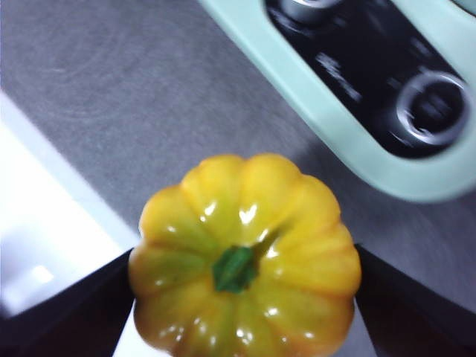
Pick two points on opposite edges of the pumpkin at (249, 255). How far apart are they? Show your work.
Actual span ~ 6.7 cm
Edges: (130, 255), (358, 255)
Span in pixels = 358 - 130 = 228 px
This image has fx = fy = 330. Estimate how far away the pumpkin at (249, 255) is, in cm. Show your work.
Depth = focal length * actual span / span in pixels = 330 * 6.7 / 228 = 9.7 cm
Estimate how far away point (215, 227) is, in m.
0.10
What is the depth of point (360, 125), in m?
0.18
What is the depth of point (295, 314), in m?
0.09
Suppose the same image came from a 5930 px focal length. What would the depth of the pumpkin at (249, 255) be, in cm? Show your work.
Depth = focal length * actual span / span in pixels = 5930 * 6.7 / 228 = 174.3 cm
